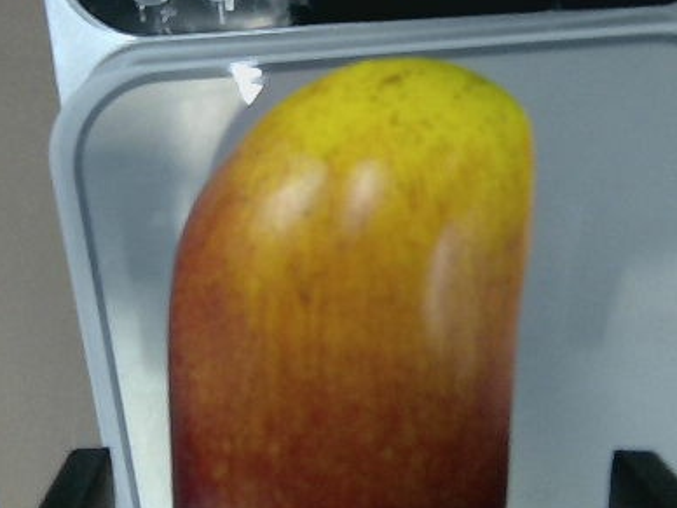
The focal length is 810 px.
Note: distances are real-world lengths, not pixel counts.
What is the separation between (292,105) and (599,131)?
7.1cm

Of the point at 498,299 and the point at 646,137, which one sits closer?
the point at 498,299

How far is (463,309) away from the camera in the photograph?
5.17 inches

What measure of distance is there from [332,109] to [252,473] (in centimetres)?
6.2

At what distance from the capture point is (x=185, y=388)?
5.50 inches

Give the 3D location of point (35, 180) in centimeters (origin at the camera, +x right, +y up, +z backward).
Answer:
(-7.7, 1.9, -20.1)

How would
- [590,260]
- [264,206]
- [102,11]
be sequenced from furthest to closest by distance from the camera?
[590,260], [102,11], [264,206]

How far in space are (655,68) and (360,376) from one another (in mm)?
89

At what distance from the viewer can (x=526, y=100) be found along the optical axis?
0.168 m

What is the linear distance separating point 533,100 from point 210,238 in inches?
3.01

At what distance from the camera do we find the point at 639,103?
0.168 meters

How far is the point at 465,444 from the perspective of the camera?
5.39 inches

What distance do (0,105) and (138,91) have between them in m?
0.055

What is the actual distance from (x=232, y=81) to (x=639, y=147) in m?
0.085

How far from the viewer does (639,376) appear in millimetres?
194

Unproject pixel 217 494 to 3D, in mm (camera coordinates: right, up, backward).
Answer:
(-21, -41, -140)

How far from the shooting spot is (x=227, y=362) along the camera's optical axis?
132 millimetres

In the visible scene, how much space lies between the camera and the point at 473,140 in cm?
12.9

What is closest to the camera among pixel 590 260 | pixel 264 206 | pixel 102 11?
pixel 264 206

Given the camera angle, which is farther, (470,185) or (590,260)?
(590,260)

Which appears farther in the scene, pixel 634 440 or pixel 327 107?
pixel 634 440

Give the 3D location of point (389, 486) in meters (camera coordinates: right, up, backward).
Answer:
(0.008, -0.038, -0.135)

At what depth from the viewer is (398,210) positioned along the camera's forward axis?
0.409 feet
